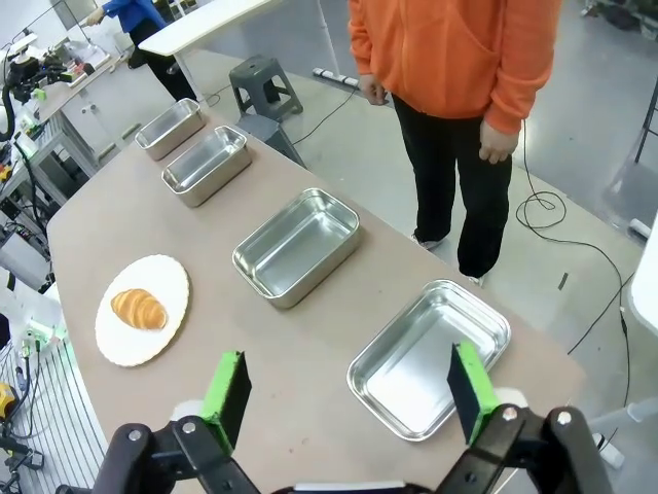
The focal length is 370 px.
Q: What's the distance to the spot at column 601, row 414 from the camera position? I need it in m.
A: 0.970 m.
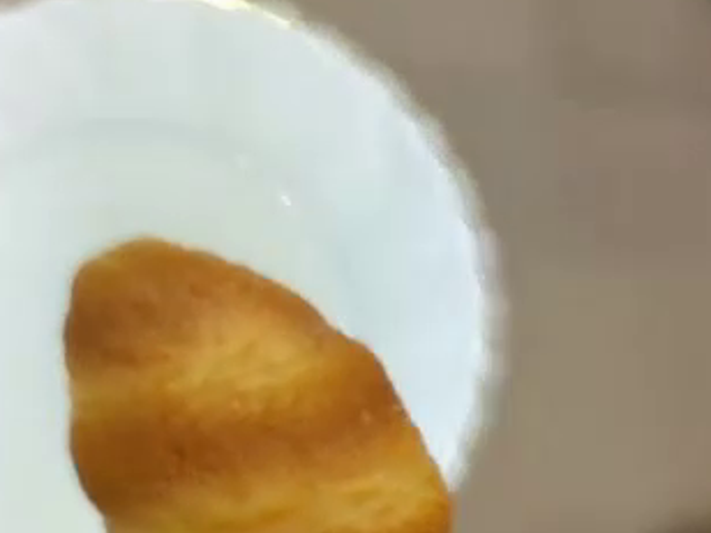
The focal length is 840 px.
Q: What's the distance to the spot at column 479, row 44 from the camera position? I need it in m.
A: 0.253 m.
